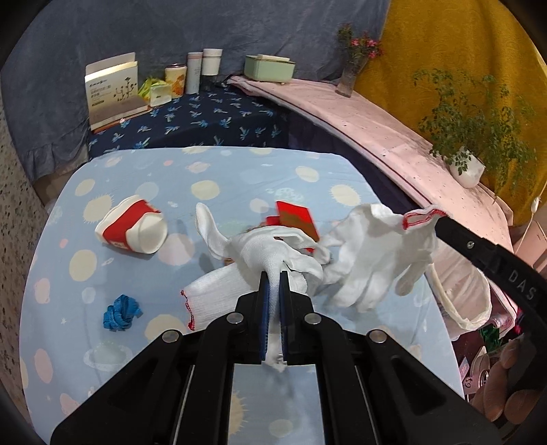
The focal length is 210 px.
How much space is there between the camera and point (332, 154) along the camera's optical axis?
0.498 meters

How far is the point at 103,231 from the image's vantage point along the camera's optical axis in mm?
202

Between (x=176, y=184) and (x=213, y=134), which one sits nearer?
(x=176, y=184)

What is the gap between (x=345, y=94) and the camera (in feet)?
3.156

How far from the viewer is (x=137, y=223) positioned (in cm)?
20.3

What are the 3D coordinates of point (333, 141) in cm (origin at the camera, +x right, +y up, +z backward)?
(21.5, 29.3, -71.2)

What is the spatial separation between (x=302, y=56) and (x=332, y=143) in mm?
620

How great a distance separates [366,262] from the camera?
0.165 m

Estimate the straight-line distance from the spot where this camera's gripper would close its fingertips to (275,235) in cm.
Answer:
2.7

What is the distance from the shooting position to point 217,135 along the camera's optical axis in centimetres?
59.7

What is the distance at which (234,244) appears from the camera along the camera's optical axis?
15.1 cm

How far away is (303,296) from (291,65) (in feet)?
3.127

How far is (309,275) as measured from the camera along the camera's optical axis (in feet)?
0.424

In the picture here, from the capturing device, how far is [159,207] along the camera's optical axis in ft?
0.922

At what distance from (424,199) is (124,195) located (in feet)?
2.120

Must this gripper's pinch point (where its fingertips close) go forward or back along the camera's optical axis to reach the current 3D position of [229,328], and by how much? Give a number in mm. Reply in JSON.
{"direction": "back", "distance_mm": 62}

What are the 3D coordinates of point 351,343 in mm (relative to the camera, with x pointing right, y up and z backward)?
(29, -45, -65)

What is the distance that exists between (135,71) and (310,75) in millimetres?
933

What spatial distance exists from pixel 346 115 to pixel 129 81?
0.827 m

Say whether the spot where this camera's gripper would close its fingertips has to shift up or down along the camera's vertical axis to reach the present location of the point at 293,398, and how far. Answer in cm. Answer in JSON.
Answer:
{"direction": "down", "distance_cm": 14.7}

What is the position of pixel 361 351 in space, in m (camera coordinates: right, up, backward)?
(0.032, -0.047, -0.061)

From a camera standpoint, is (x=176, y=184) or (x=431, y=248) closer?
(x=431, y=248)

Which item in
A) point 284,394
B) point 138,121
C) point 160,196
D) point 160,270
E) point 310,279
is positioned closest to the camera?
point 310,279

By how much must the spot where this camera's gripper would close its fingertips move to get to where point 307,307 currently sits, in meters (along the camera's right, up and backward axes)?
(0.015, -0.002, 0.045)

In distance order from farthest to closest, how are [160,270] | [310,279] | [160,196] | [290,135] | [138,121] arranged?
1. [290,135]
2. [138,121]
3. [160,196]
4. [160,270]
5. [310,279]

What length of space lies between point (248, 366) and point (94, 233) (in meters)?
0.281
